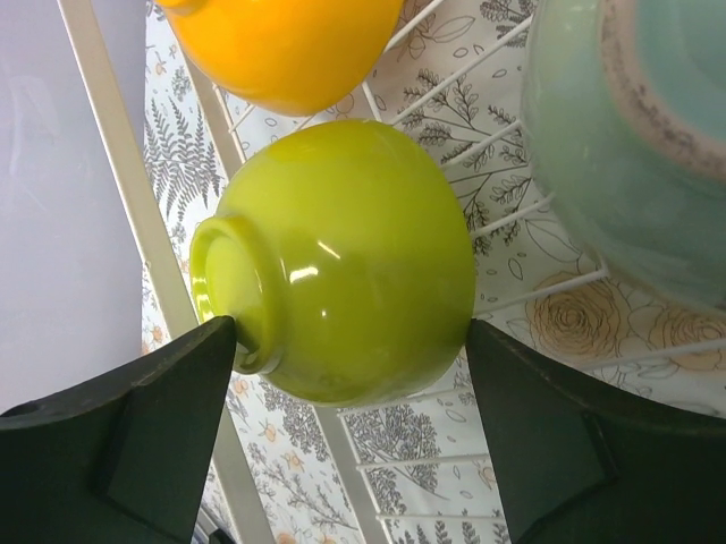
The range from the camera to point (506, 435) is 4.4 inches.
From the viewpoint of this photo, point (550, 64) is 3.7 inches away.
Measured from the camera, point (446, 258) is 5.0 inches away.
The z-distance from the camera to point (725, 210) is 2.8 inches.
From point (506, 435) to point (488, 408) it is 0.6 inches.
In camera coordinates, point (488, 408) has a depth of 5.0 inches.
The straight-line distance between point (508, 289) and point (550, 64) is 4.6 inches.
